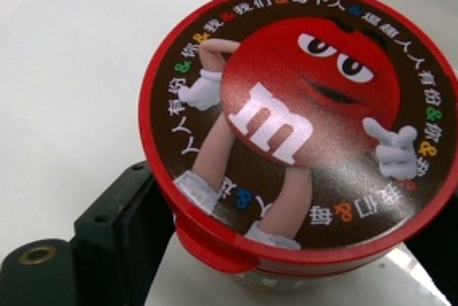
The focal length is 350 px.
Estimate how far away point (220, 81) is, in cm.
7.0
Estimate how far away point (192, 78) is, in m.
0.071
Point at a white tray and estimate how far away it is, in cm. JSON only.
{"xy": [26, 136], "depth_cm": 14.6}
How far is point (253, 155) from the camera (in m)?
0.065
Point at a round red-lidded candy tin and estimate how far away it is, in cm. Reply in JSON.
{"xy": [304, 121], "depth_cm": 6.8}
